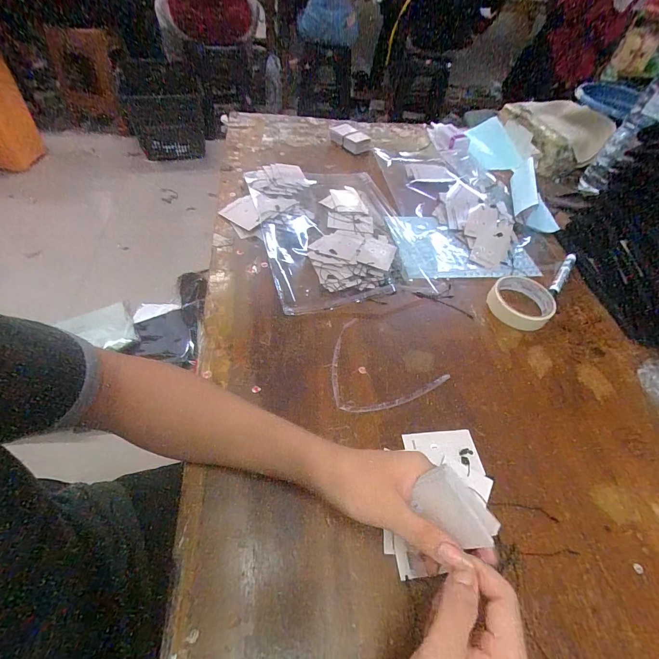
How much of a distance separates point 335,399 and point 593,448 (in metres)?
0.30

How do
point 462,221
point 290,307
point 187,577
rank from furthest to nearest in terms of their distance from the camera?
1. point 462,221
2. point 290,307
3. point 187,577

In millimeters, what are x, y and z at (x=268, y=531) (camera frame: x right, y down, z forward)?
(-56, 184, 318)

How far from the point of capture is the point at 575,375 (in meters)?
0.46

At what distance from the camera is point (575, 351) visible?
48.1cm

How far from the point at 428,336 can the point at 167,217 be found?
173.8 cm

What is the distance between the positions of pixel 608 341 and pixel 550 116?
54.2cm

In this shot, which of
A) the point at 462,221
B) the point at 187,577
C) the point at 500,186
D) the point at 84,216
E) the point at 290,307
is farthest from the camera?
the point at 84,216

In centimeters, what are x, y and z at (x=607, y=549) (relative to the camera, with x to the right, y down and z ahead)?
(26.5, 21.0, 33.3)

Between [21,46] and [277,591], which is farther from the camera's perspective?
[21,46]

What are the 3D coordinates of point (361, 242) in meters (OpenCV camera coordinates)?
(0.050, -0.138, 0.552)

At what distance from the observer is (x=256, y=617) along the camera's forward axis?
27.9 cm

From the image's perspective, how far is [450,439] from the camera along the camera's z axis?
0.38 m

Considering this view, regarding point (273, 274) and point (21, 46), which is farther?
point (21, 46)

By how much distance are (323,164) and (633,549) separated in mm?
730

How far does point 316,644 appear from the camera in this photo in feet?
0.89

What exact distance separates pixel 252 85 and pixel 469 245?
83.39 inches

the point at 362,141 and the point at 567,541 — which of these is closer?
the point at 567,541

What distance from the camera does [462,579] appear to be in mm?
230

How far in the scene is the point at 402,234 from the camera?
0.59 metres

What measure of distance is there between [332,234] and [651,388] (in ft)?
1.58

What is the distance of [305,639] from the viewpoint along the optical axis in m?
0.27

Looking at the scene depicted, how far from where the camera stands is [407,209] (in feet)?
2.12
